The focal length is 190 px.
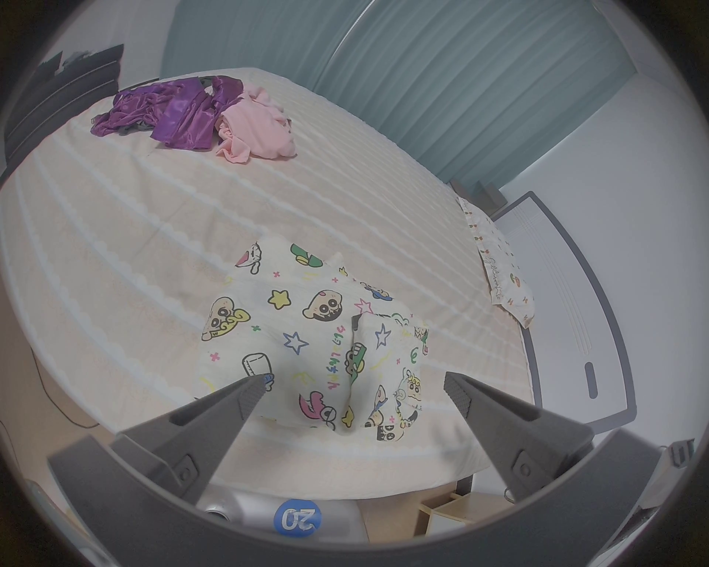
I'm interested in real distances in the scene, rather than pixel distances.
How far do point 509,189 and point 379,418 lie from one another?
1.857 metres

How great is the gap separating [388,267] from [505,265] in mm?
650

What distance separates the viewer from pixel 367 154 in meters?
0.640

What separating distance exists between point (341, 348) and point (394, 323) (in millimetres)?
68

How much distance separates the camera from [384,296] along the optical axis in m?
0.275

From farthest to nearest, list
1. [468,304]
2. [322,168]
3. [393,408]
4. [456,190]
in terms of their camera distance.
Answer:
[456,190], [468,304], [322,168], [393,408]

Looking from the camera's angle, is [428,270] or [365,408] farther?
[428,270]

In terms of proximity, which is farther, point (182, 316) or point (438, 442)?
point (438, 442)

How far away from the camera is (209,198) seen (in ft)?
0.777

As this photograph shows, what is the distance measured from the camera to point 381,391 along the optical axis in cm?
19.4

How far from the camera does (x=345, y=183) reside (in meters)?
0.445

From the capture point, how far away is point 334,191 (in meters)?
0.405

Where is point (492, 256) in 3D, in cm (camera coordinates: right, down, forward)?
(61.6, -12.1, 72.7)

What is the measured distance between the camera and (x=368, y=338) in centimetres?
19.8

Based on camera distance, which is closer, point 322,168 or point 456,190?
point 322,168

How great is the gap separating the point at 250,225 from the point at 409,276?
1.040ft

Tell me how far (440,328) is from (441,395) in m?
0.138

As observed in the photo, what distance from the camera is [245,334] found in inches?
5.95

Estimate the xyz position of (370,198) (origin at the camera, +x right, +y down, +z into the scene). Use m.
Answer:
(0.043, -0.219, 0.467)

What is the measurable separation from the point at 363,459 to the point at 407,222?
53.2 centimetres

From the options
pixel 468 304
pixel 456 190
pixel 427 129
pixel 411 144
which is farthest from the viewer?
pixel 456 190

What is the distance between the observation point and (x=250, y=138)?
0.956 feet

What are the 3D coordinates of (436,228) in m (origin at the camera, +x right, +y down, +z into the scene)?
(0.291, -0.193, 0.624)
